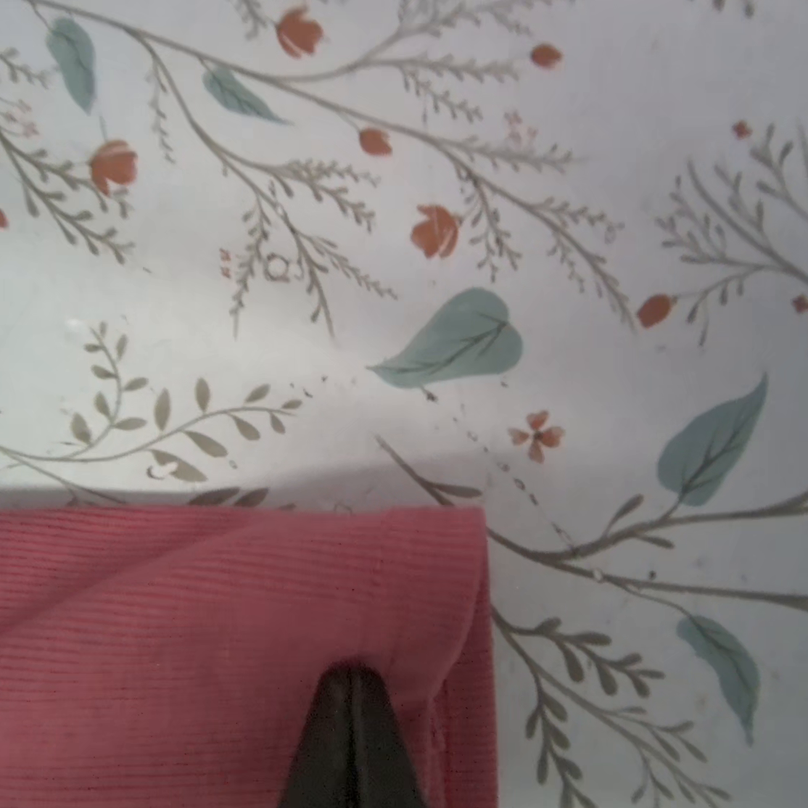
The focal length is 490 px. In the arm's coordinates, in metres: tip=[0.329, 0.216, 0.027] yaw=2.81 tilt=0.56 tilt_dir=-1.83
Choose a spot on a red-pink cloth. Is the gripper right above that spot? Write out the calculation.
Red-pink cloth: pixel (26, 690)
Where the gripper would land: (351, 672)
Gap right in the image ≈ -0.068 m
Gap up in the image ≈ 0.000 m
Image right, in the arm's axes = (cos(yaw), sin(yaw)) = (cos(2.81), sin(2.81)) = (-0.946, 0.326)
Image up, in the arm's axes = (-sin(yaw), cos(yaw)) = (-0.326, -0.946)
Move = gap right × image right + gap up × image up = -0.068 × (-0.946, 0.326) + 0.000 × (-0.326, -0.946) = (0.064, -0.022) m
New position = tip + move = (0.329, 0.216) + (0.064, -0.022) = (0.393, 0.194) m
Distance to move = √(0.064² + (-0.022)²) = 0.068 m
Lined up (within 0.02 m)? 0.068 ≥ 0.02, so no
